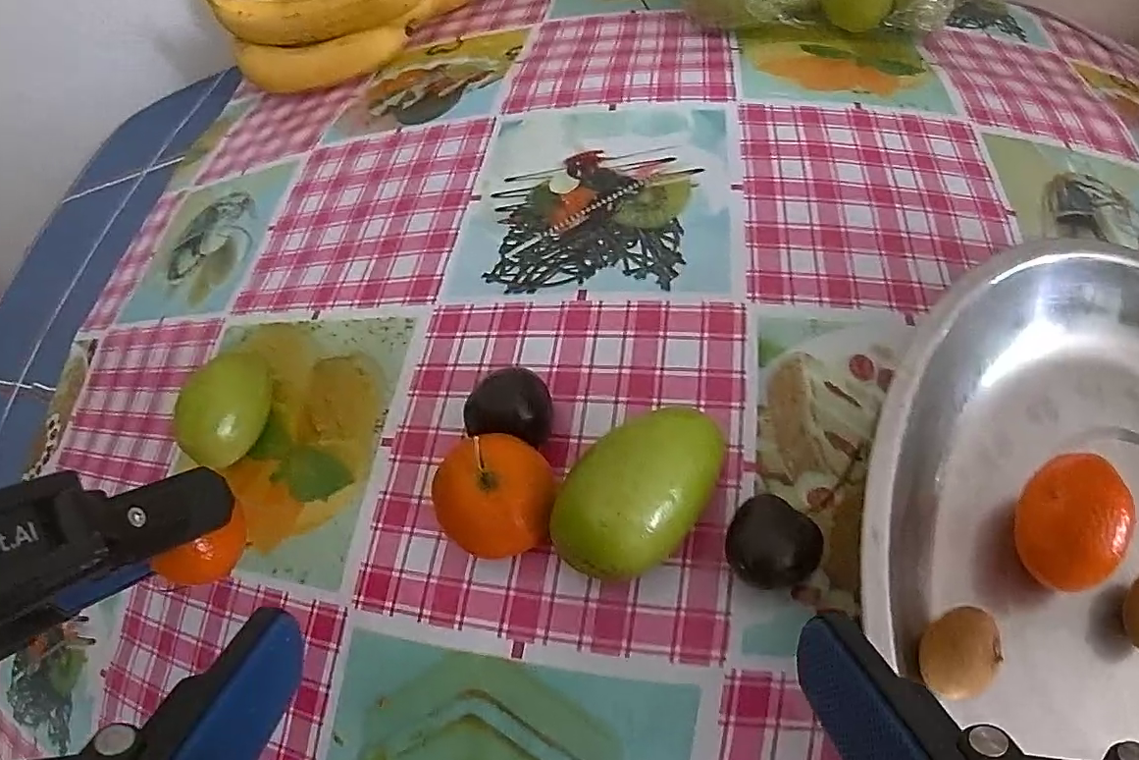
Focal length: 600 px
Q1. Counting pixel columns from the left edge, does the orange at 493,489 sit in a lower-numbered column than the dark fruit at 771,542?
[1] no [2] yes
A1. 2

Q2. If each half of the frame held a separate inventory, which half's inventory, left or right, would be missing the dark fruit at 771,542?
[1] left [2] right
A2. 1

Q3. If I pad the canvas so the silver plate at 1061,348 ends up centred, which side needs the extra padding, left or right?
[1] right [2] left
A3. 1

